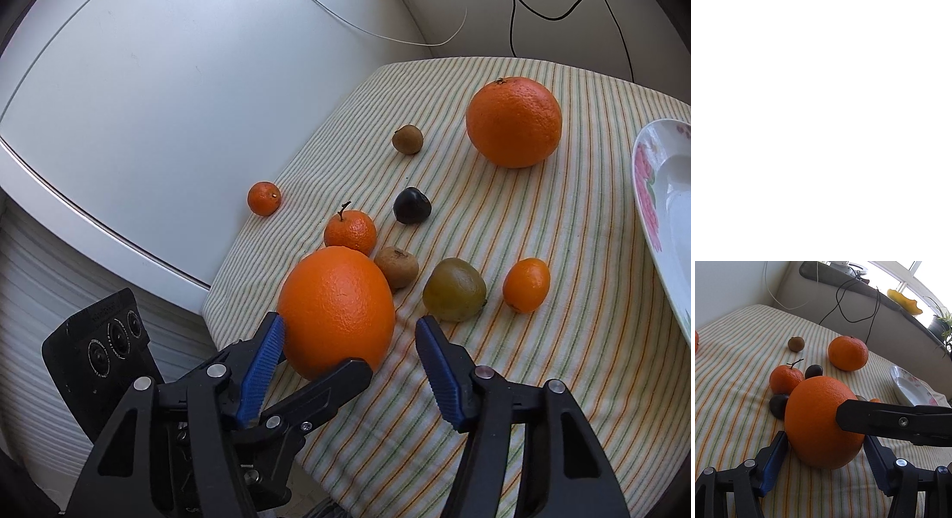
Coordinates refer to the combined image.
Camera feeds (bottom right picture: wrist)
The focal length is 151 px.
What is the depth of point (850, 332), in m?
0.568
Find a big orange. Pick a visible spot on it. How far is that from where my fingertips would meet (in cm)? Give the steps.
Where the fingertips would meet: at (826, 433), depth ≈ 13.1 cm
Big orange: at (822, 421), depth ≈ 9.2 cm
Ahead = object depth - fingertip depth = 9.2 - 13.1 = -3.9 cm
Right of the fingertips ≈ -0.2 cm
Down from the fingertips ≈ -1.8 cm
Distance = sqrt(ahead^2 + right^2 + down^2) = sqrt((-3.9)^2 + (-0.2)^2 + (-1.8)^2) = 4.3 cm
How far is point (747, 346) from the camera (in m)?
0.191
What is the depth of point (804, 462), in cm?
10.7
